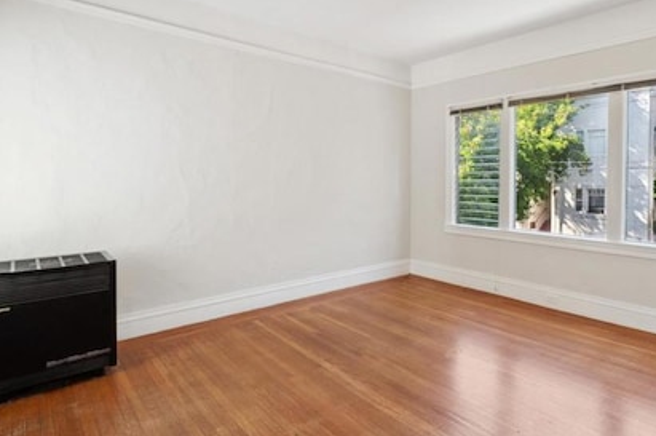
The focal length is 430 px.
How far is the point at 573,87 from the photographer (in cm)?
368

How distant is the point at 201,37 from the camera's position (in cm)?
361

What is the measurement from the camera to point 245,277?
4.11 meters

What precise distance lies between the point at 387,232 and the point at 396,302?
3.77 ft

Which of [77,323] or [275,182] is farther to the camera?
[275,182]

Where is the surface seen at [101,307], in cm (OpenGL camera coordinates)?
(-143, -55, -290)

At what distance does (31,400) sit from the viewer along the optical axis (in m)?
2.66

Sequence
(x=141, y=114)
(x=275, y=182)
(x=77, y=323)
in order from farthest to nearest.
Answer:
1. (x=275, y=182)
2. (x=141, y=114)
3. (x=77, y=323)

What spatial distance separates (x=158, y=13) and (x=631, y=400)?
4203 mm

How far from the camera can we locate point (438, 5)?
335cm

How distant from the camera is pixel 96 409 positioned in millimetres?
2533

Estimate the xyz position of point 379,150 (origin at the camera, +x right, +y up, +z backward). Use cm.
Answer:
(64, 83, -505)

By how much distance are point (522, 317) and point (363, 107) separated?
275cm

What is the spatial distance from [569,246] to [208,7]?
390cm

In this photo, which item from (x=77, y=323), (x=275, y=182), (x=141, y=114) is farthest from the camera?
(x=275, y=182)

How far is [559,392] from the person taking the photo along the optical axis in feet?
8.33

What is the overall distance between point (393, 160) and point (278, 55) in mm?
1946

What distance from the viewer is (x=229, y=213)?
3.96 metres

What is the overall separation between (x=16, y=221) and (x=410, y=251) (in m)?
4.04

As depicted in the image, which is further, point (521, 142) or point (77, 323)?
point (521, 142)

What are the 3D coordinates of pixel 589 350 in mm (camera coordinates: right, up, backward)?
(1923, -955, -3088)

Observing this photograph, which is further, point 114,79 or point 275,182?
point 275,182

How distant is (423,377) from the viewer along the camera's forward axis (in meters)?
2.77
